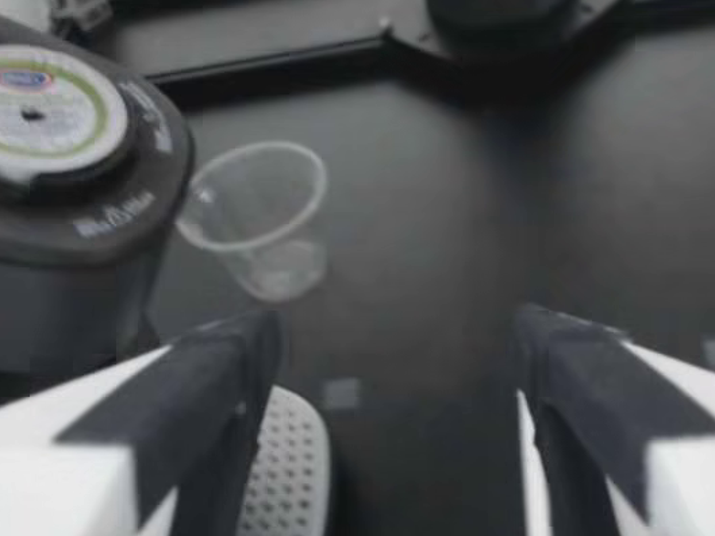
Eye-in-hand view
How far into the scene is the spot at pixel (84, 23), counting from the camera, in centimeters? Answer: 78.8 centimeters
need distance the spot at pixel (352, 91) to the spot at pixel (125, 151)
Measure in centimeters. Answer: 41.1 centimeters
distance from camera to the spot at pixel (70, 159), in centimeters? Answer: 23.8 centimeters
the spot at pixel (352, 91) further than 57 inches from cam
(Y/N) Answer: N
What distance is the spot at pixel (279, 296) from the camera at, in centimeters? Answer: 53.1 centimeters
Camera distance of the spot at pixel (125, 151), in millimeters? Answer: 250 millimeters
